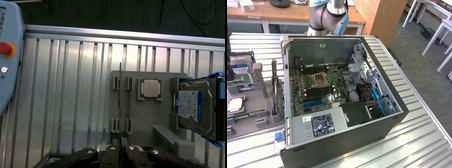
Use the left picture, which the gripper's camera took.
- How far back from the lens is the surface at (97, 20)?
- around 122 cm
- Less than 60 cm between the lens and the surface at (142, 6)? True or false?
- false
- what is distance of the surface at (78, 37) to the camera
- around 38 cm
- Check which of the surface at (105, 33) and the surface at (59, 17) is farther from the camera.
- the surface at (59, 17)
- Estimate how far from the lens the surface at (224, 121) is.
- around 22 cm
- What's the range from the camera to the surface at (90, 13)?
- around 123 cm
